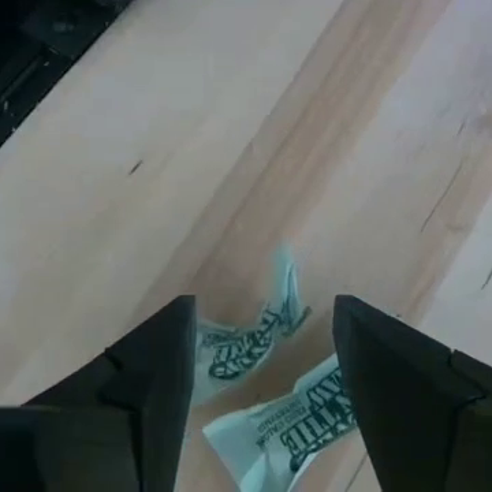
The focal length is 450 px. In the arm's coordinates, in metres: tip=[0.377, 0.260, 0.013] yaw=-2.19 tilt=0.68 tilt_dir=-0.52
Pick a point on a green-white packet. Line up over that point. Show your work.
Green-white packet: pixel (269, 438)
Where the gripper would land: (274, 328)
Error right in the picture ≈ -0.002 m
Error up in the picture ≈ -0.028 m
Picture right, in the arm's axes = (cos(yaw), sin(yaw)) = (cos(-2.19), sin(-2.19)) = (-0.580, -0.814)
Picture up, in the arm's axes = (-sin(yaw), cos(yaw)) = (0.814, -0.580)
Move = error right × picture right + error up × picture up = -0.002 × (-0.580, -0.814) + (-0.028) × (0.814, -0.580) = (-0.022, 0.018) m
Goal = tip + move = (0.377, 0.260) + (-0.022, 0.018) = (0.355, 0.278) m
Length of the move = √((-0.022)² + 0.018²) = 0.028 m
Lined up to begin with (within 0.02 m)? 0.028 ≥ 0.02, so no
